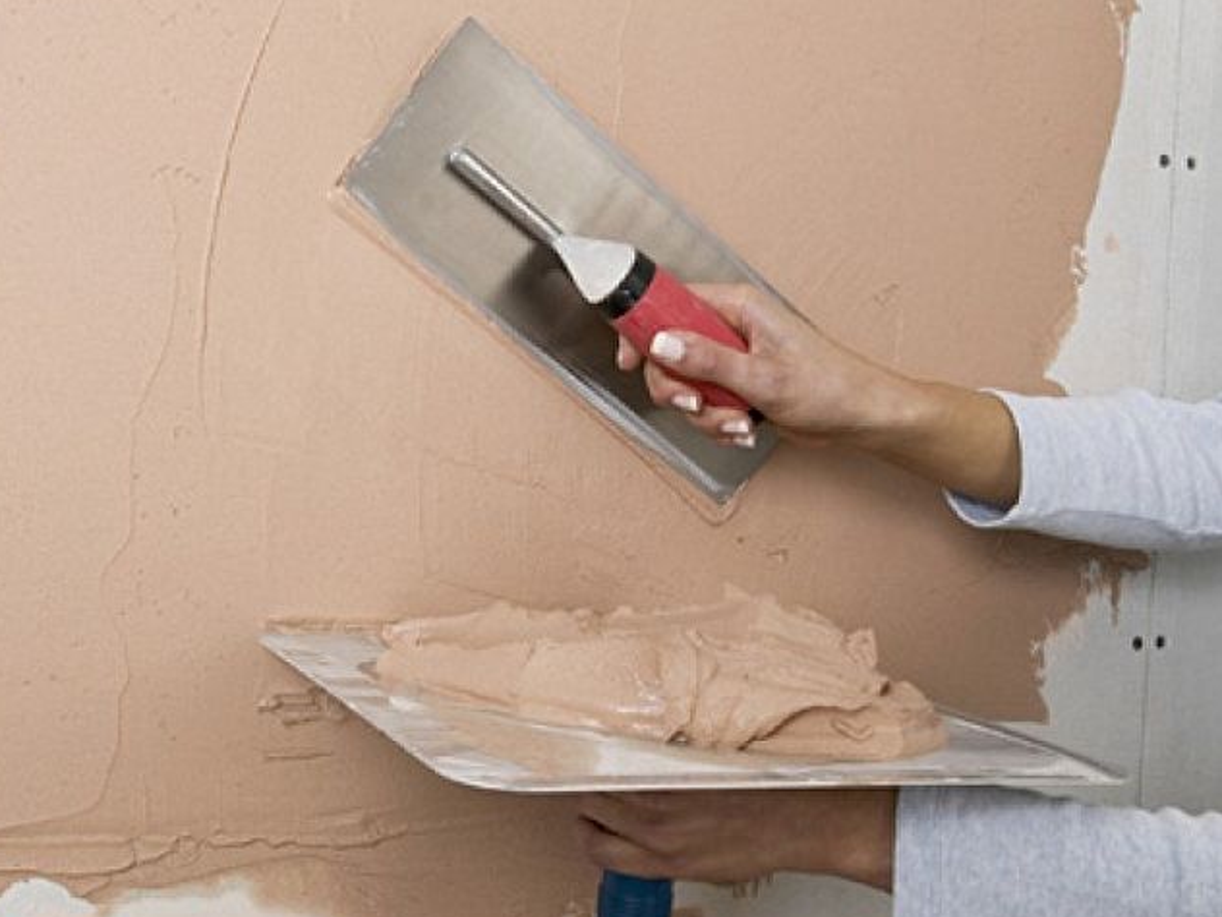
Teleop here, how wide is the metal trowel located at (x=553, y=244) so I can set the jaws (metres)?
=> ~0.11 m
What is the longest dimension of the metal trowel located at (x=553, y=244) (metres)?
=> ~0.28 m
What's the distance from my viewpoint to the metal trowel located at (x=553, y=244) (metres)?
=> ~1.35 m
